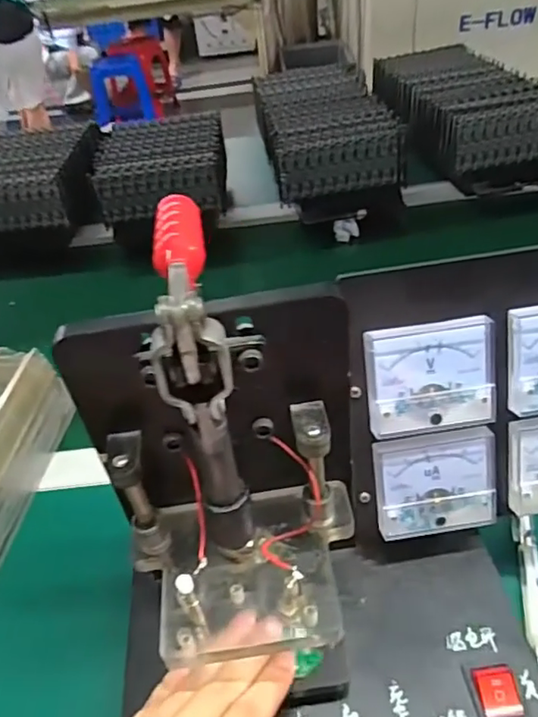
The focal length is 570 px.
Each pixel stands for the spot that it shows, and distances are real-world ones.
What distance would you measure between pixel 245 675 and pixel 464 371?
18.5cm

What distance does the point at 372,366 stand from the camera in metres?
0.29

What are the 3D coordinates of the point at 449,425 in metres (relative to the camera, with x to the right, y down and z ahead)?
(0.097, 0.036, 0.309)

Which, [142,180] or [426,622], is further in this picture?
[142,180]

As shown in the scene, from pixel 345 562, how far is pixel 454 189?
0.61m

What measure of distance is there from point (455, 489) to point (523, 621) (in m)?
0.11

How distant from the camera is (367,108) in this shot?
32.45 inches

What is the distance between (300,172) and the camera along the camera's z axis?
758 mm

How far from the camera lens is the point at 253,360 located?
9.43 inches

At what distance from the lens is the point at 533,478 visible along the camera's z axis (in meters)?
0.33

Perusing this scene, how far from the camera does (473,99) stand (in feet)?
2.65

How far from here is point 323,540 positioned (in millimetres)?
281

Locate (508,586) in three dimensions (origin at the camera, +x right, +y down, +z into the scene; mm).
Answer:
(157, 149, 375)

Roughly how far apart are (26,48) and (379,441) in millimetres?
2773

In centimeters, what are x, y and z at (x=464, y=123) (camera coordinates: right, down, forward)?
(26.0, -31.1, 76.1)

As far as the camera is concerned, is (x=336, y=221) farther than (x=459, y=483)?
Yes

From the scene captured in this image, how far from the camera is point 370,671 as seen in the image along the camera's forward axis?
30.0 centimetres

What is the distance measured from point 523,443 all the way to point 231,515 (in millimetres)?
173

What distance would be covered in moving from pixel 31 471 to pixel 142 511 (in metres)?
0.24

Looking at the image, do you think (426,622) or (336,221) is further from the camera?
(336,221)

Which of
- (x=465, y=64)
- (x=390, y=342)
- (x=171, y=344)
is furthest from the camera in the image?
(x=465, y=64)

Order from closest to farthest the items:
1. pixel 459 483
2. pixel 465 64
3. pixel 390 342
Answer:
pixel 390 342 → pixel 459 483 → pixel 465 64

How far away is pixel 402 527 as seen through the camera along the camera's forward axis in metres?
0.32
